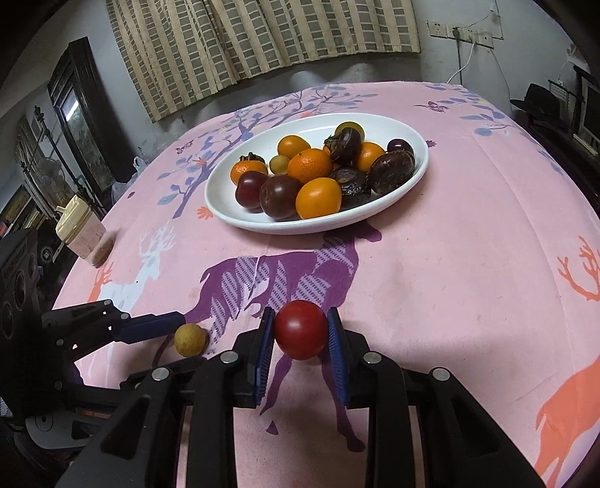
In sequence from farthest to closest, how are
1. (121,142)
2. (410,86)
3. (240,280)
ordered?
(121,142) → (410,86) → (240,280)

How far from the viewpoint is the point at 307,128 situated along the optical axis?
0.317 meters

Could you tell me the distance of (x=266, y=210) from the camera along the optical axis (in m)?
0.193

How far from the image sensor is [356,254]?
172 mm

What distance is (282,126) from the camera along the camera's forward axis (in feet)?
1.062

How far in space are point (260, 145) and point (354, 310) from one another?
281mm

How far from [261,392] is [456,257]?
0.507 ft

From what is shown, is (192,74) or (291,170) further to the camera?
(192,74)

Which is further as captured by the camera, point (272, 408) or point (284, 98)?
point (284, 98)

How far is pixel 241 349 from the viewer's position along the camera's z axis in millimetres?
86

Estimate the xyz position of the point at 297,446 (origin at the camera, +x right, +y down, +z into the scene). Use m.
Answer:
(-0.002, 0.108, 0.098)

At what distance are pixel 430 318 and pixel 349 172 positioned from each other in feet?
0.451

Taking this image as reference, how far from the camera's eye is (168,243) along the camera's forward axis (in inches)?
10.03

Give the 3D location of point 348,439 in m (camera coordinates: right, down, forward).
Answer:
(0.025, 0.100, 0.095)

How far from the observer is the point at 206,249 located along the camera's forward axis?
8.82 inches

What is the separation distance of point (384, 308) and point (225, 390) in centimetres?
10.9

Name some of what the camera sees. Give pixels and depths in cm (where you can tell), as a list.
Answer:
- red tomato [301,329]: 10.7 cm
- plate [225,210]

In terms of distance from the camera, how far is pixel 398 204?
0.626ft
